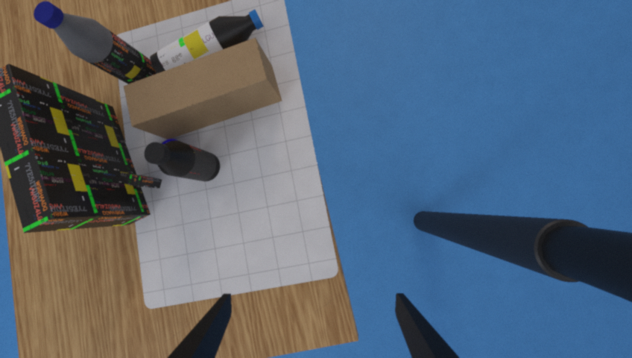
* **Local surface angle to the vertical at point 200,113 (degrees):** 0
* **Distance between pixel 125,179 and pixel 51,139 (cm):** 10.7
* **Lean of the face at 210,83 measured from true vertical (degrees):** 90
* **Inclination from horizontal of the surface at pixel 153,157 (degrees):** 0
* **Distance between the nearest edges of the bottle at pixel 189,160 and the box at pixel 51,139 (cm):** 10.5
